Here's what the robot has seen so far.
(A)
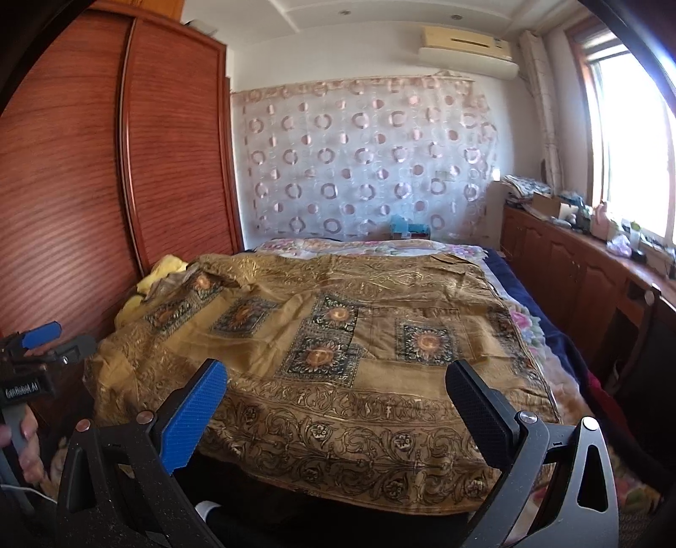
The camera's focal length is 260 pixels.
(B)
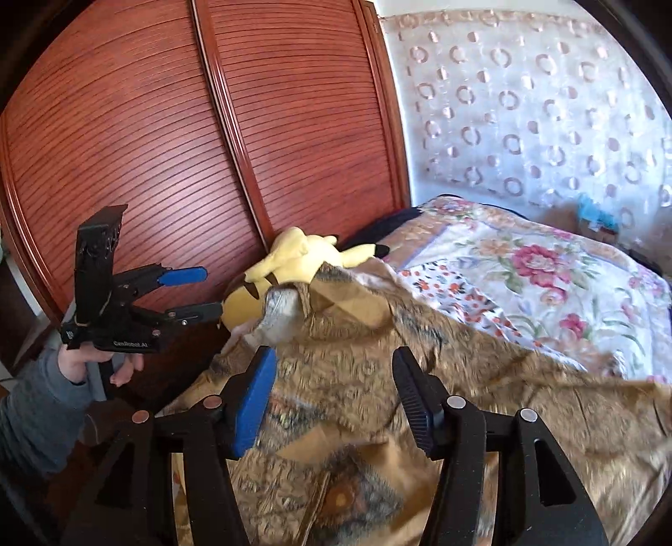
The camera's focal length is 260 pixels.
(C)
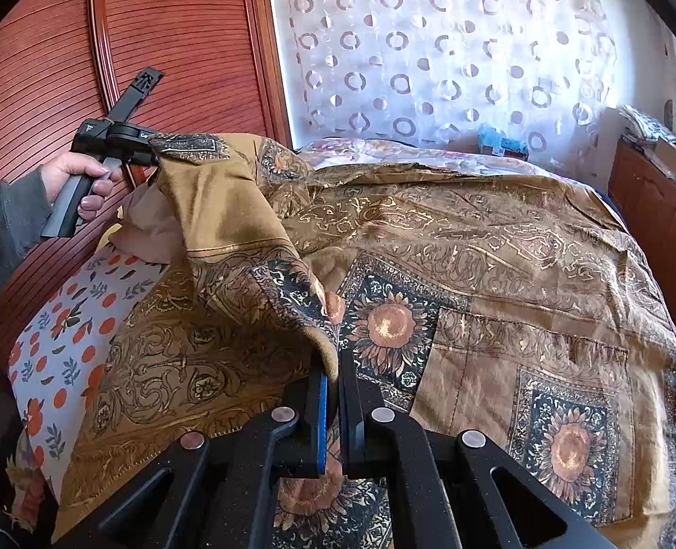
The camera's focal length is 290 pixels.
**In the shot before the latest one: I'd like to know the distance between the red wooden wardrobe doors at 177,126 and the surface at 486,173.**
1858 mm

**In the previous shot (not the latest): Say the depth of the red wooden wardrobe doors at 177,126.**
507 mm

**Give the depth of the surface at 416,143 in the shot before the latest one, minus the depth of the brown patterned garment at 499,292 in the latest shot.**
1598 mm

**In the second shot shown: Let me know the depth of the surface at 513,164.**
1302 mm

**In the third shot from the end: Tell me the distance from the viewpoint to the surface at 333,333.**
328 mm

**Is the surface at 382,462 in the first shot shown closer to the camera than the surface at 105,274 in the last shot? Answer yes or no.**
yes

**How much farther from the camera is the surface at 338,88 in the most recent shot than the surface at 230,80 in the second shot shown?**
1256 mm

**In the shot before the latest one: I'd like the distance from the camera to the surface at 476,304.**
609 mm

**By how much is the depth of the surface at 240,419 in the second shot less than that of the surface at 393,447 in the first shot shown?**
96 mm

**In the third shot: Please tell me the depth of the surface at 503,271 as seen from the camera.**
204 mm

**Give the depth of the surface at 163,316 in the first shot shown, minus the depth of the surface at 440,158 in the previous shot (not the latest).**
-1369 mm

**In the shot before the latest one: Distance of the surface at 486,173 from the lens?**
1499 mm

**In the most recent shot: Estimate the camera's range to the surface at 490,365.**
153 mm

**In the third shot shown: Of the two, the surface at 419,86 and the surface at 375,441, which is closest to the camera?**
the surface at 375,441

